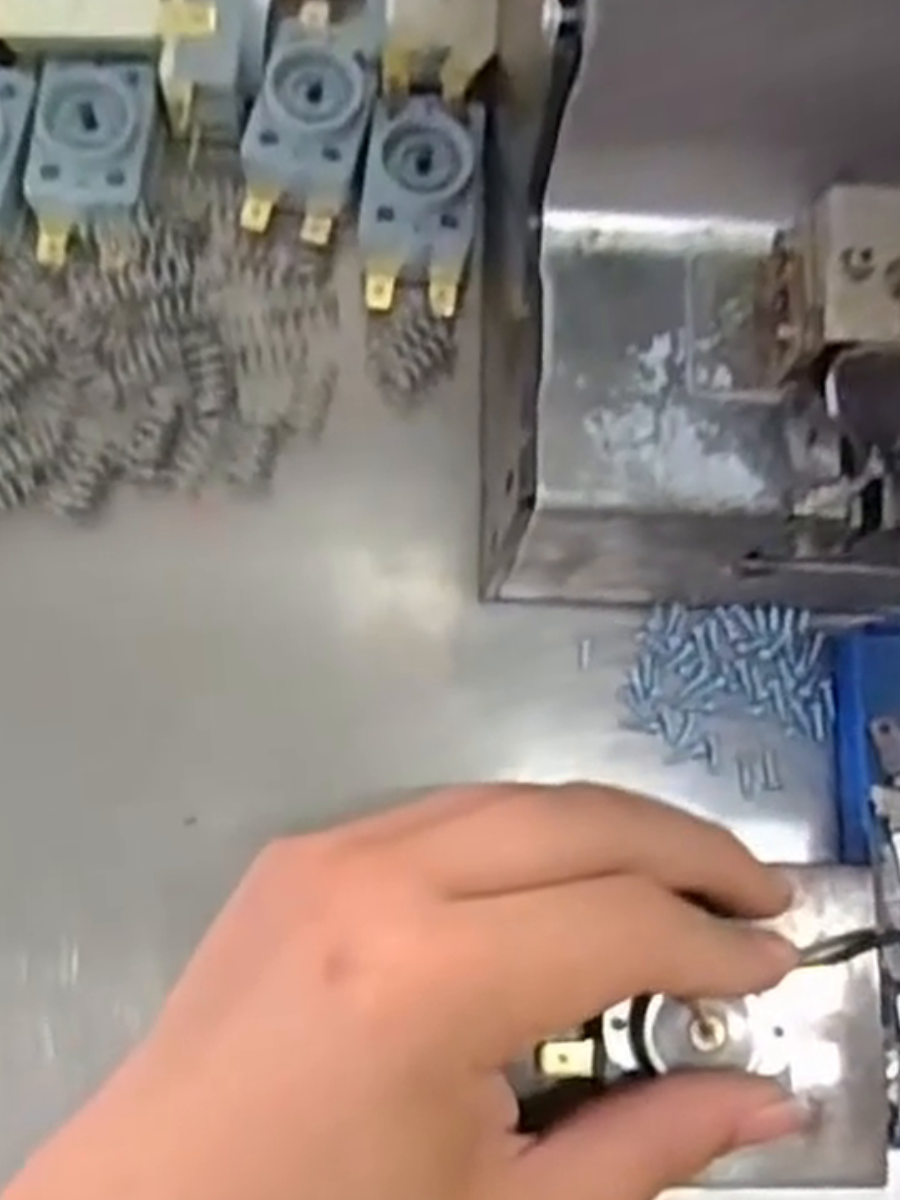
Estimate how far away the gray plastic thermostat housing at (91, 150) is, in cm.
29.7
